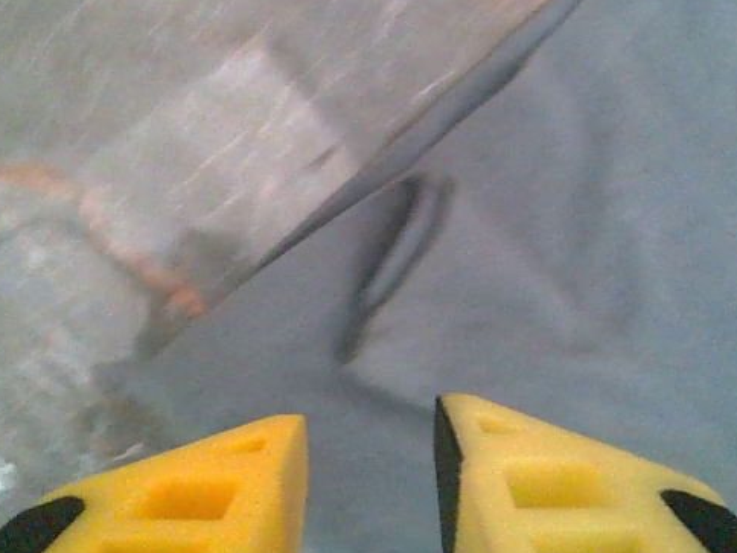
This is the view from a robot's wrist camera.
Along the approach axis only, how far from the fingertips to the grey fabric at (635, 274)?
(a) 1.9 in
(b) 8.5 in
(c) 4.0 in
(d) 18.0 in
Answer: c
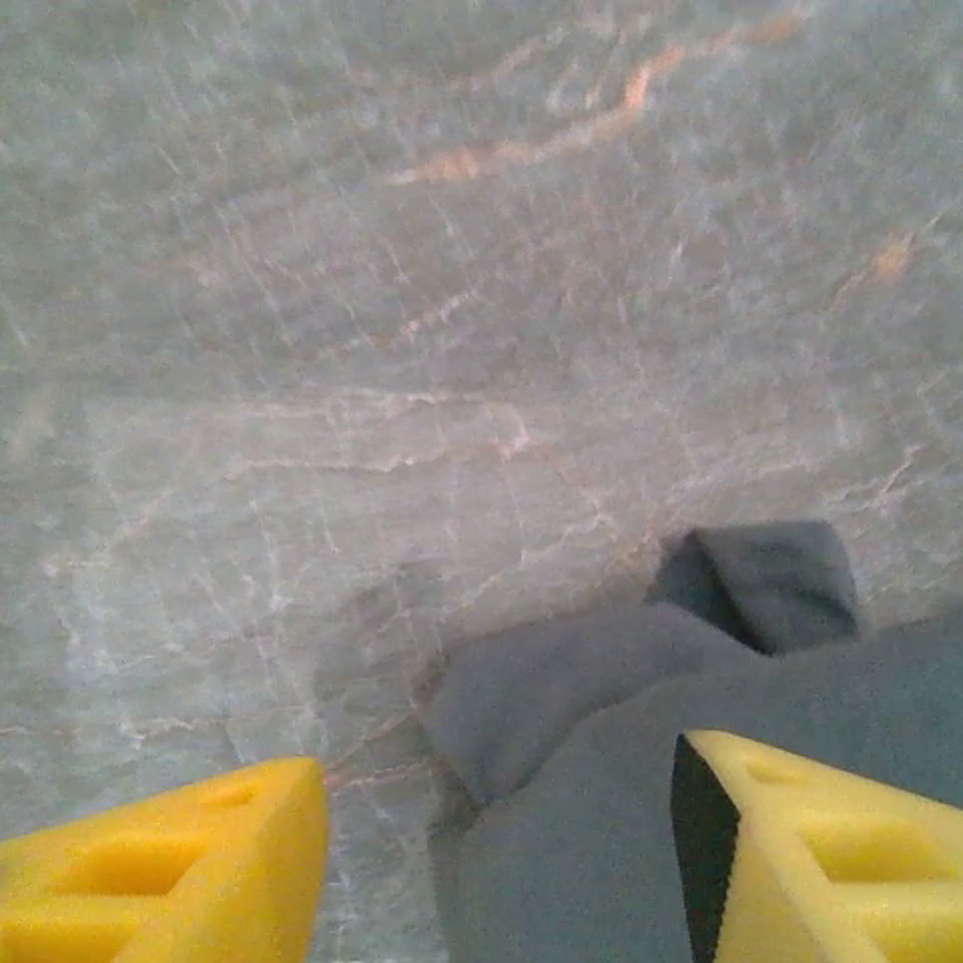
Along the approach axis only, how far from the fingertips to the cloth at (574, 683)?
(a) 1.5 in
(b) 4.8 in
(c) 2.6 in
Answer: b
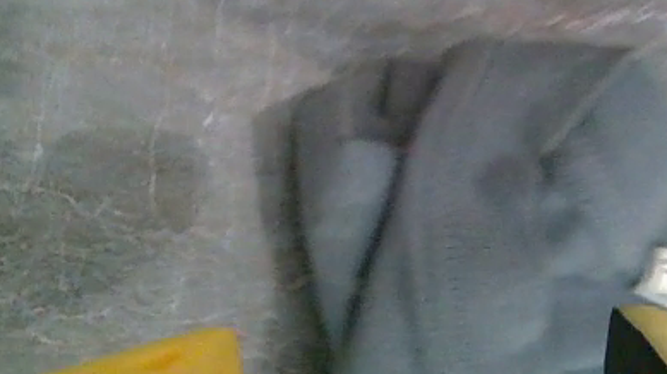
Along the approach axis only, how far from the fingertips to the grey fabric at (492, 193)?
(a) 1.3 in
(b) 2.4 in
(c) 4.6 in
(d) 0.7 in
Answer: b
